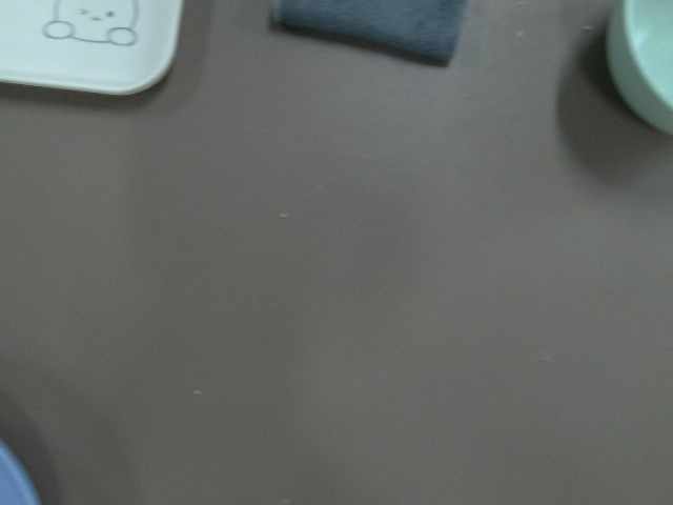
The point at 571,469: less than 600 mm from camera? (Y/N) Y
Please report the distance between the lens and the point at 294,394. 302 mm
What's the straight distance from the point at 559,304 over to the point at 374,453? 150 mm
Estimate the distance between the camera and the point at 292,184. 313 mm
